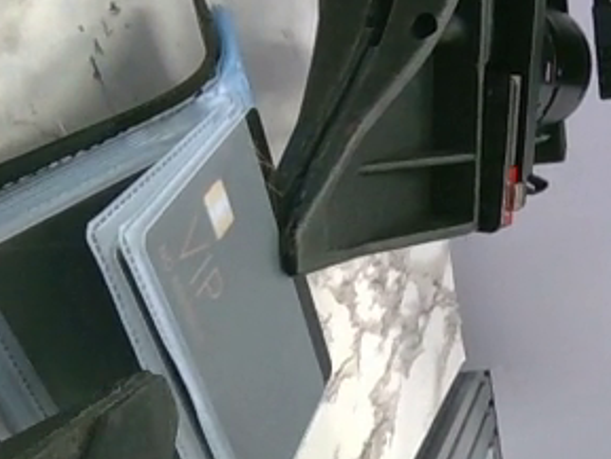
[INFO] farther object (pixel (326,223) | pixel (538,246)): pixel (538,246)
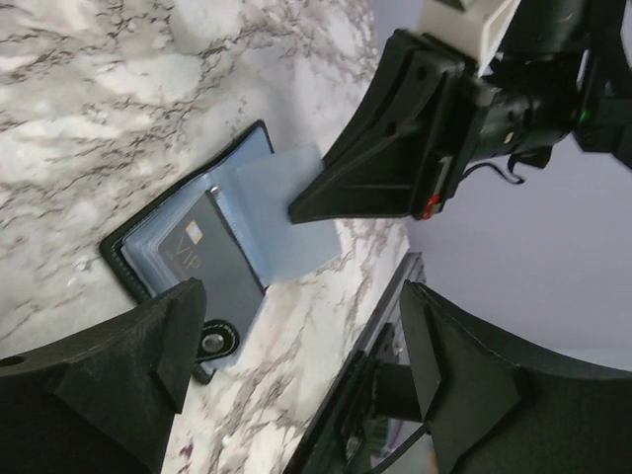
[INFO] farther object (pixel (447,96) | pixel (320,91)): pixel (320,91)
